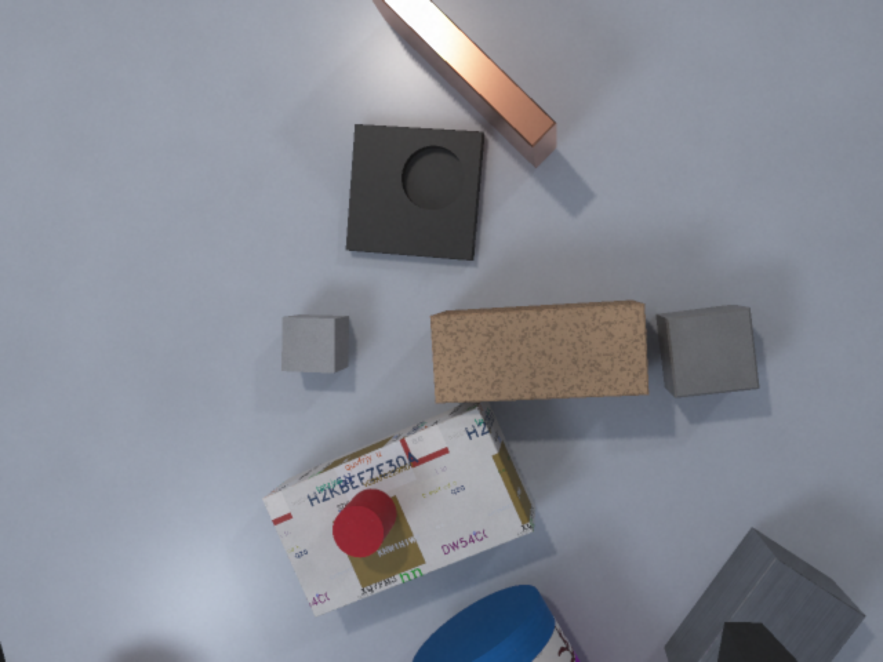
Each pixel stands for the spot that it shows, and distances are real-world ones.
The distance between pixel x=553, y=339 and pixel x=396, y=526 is 0.116 metres.
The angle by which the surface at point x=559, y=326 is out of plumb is 90°.
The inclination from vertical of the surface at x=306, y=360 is 90°.
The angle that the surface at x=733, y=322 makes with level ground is 0°.
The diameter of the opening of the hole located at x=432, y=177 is 0.031 metres.
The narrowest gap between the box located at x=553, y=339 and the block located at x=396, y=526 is 0.005 metres.
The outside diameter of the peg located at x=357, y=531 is 0.023 metres.
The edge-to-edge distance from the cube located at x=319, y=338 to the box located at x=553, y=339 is 0.051 metres.
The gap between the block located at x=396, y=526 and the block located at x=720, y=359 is 0.082 metres.
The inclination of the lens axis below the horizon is 81°.
